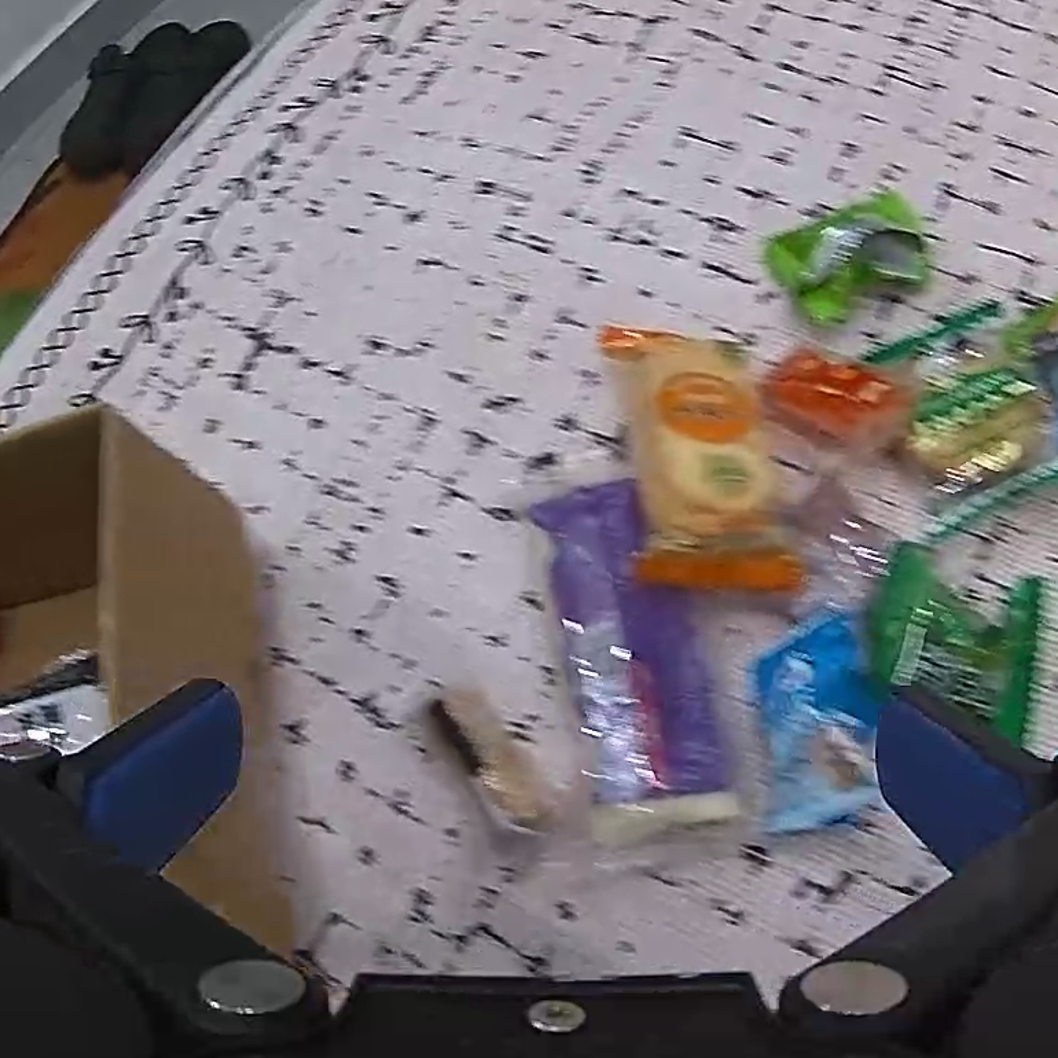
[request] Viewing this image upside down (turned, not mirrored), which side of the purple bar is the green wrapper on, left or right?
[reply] left
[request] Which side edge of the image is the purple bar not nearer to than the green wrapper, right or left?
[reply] right
